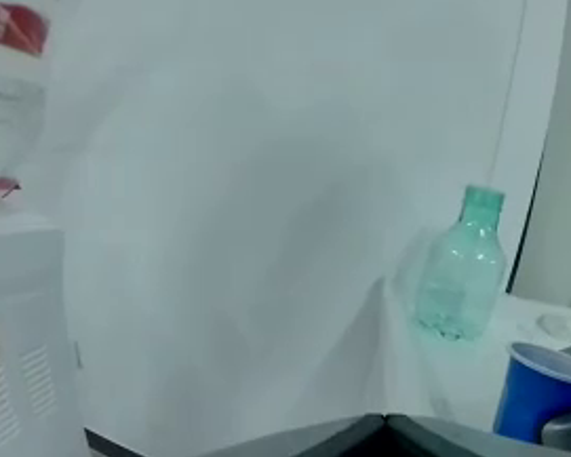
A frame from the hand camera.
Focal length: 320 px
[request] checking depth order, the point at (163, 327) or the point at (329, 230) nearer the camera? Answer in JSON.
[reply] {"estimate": "point at (329, 230)"}
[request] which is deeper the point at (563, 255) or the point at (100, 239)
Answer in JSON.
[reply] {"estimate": "point at (100, 239)"}
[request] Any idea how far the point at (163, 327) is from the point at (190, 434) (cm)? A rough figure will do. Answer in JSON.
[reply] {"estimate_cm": 32}
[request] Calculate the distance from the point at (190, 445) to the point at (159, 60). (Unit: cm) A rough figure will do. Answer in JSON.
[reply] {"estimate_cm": 98}
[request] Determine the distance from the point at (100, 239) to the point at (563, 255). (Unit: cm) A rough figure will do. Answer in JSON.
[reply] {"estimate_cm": 117}
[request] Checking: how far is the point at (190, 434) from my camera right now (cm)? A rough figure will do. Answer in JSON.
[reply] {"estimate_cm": 80}
